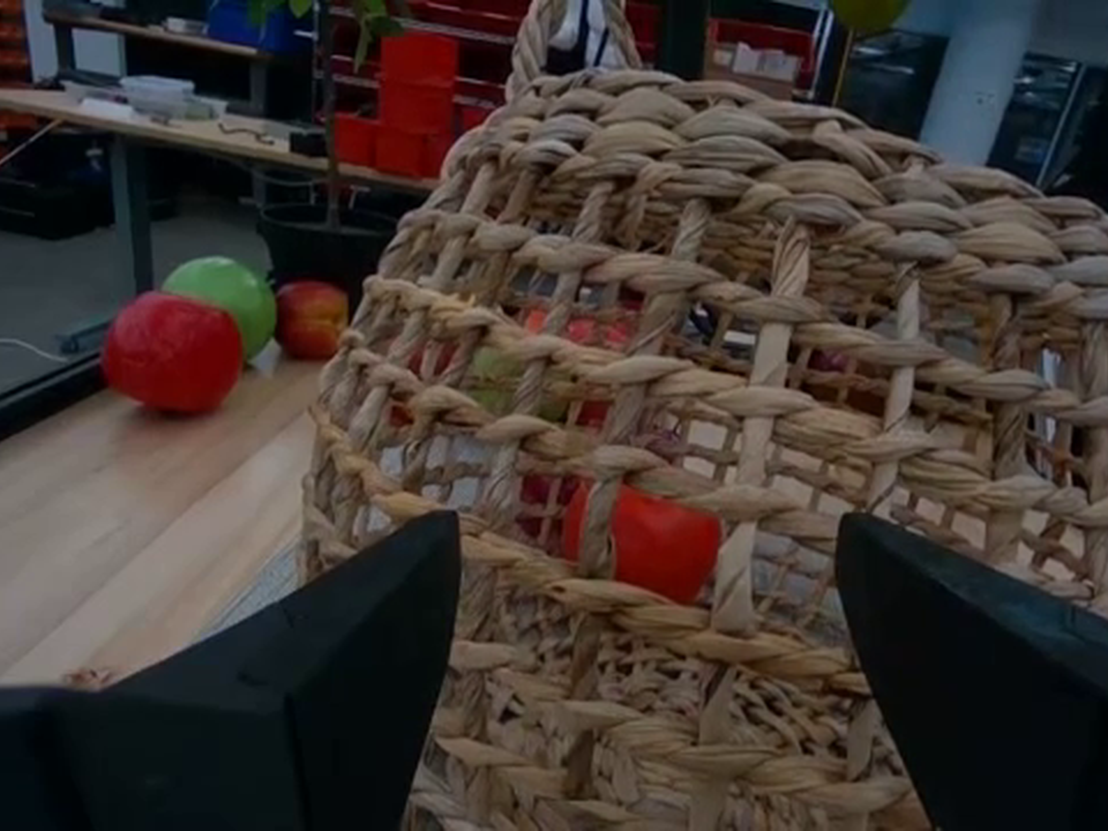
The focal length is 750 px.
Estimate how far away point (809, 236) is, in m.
0.157
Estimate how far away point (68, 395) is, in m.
0.477
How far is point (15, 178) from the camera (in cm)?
311.3
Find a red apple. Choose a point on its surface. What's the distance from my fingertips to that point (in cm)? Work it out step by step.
Where the fingertips would meet: at (664, 553), depth ~ 11.0 cm
Red apple: at (308, 301), depth ~ 61.3 cm
Ahead = object depth - fingertip depth = 61.3 - 11.0 = 50.3 cm
Right of the fingertips ~ -24.6 cm
Down from the fingertips ~ -11.9 cm
Distance = sqrt(ahead**2 + right**2 + down**2) = sqrt(50.3**2 + (-24.6)**2 + (-11.9)**2) = 57.2 cm
